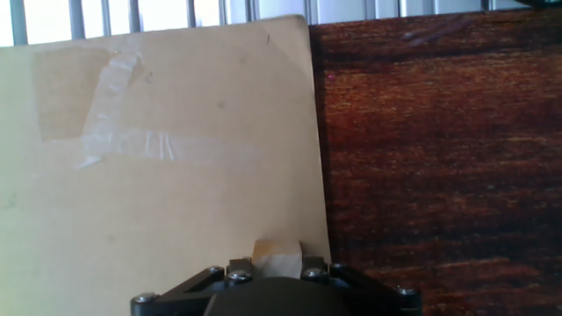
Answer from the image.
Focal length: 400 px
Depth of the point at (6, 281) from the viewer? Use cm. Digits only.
27.5
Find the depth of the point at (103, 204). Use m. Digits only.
0.271
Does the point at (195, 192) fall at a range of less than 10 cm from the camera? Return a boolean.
False
